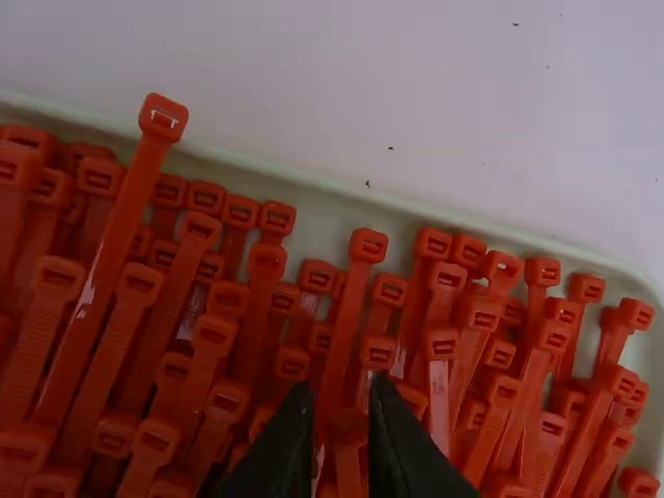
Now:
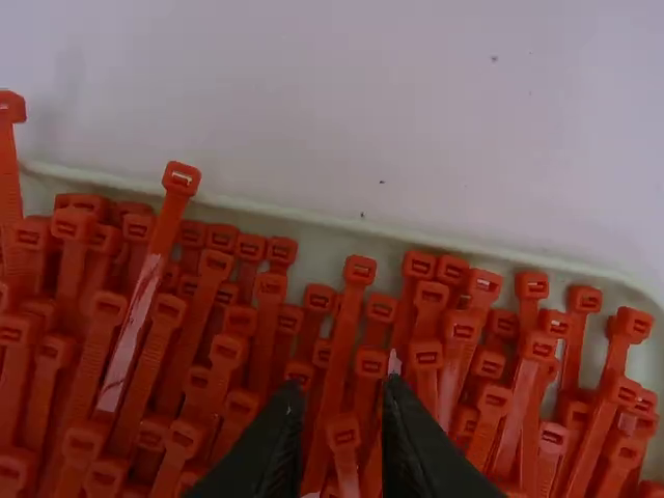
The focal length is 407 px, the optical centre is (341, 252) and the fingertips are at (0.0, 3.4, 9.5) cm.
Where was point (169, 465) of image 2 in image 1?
[137, 474]
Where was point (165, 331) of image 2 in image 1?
[135, 309]
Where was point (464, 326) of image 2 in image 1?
[485, 313]
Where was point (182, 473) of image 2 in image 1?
[153, 484]
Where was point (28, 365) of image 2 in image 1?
out of view
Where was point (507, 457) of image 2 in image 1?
[510, 450]
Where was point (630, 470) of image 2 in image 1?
[620, 459]
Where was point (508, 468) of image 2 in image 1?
[509, 461]
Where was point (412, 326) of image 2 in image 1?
[424, 311]
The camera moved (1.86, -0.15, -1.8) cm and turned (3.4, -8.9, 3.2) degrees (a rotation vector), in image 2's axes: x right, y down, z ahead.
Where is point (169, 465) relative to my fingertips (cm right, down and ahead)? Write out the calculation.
Match in image 1: (137, 474)
Lens distortion: small
Corrected for the turn = (137, 474) rotated by (-3.4, 8.9, -3.2) degrees = (218, 501)
Shift in x = 218 - 169 = 49 px
Pixels from centre = 218 - 341 = -123 px
Depth = (focal length * move right - pixels from centre * move ahead) / shift = (407 * 1.86 - (-123) * (-1.8)) / 49 = (757.02 - 221.4) / 49 = 535.62 / 49 = 10.9 cm
Right of the camera = (x - centre x) * depth / focal length = (169 - 341) * 10.9 / 407 = -4.6 cm
Down from the camera = (y - centre y) * depth / focal length = (465 - 252) * 10.9 / 407 = 5.7 cm
Offset = (right, down, depth) - fingertips = (-4.6, 5.7, 10.9) - (0.0, 3.4, 9.5) = (-4.6, 2.3, 1.4) cm
Is that point where the fingertips would close? no
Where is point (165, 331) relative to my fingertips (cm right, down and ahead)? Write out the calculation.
Match in image 1: (135, 309)
Lens distortion: small
Corrected for the turn = (135, 309) rotated by (-3.4, 8.9, -3.2) degrees = (211, 339)
Shift in x = 211 - 165 = 46 px
Pixels from centre = 211 - 341 = -130 px
Depth = (focal length * move right - pixels from centre * move ahead) / shift = (407 * 1.86 - (-130) * (-1.8)) / 46 = (757.02 - 234) / 46 = 523.02 / 46 = 11.4 cm
Right of the camera = (x - centre x) * depth / focal length = (165 - 341) * 11.4 / 407 = -4.9 cm
Down from the camera = (y - centre y) * depth / focal length = (331 - 252) * 11.4 / 407 = 2.2 cm
Offset = (right, down, depth) - fingertips = (-4.9, 2.2, 11.4) - (0.0, 3.4, 9.5) = (-4.9, -1.2, 1.9) cm
Is that point where the fingertips would close? no
